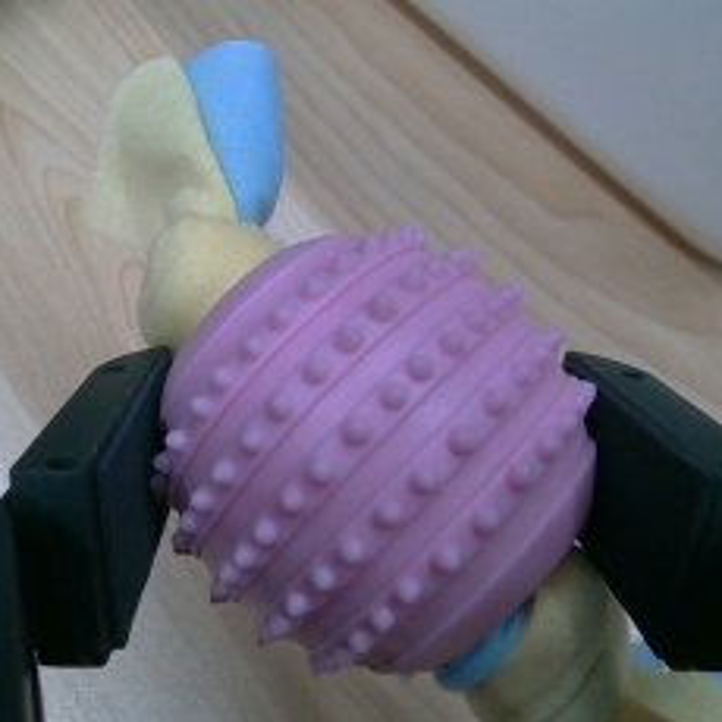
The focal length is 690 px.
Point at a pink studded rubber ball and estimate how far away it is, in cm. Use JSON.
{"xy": [378, 456], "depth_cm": 7.4}
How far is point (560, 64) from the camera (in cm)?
19.8
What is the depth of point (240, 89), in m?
0.116
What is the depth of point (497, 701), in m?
0.086
